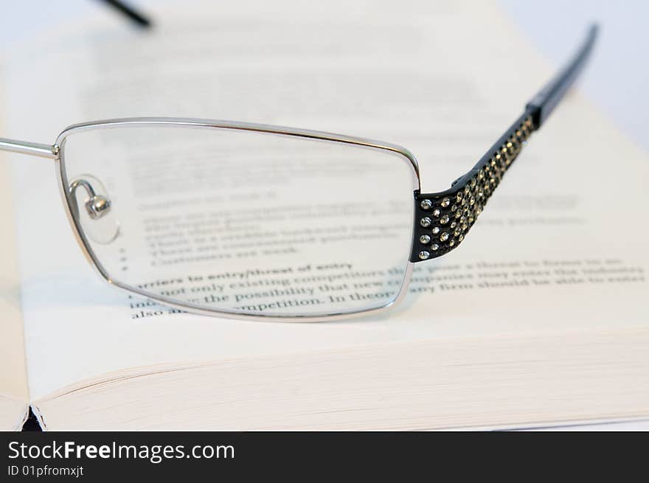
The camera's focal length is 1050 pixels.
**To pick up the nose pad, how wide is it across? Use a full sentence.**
The true width of the nose pad is 0.6 centimetres.

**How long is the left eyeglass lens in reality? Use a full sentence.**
The real-world length of the left eyeglass lens comes to approximately 5.8 centimetres.

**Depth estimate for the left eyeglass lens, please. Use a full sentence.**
From the viewpoint of this photo, the left eyeglass lens is 18.0 centimetres away.

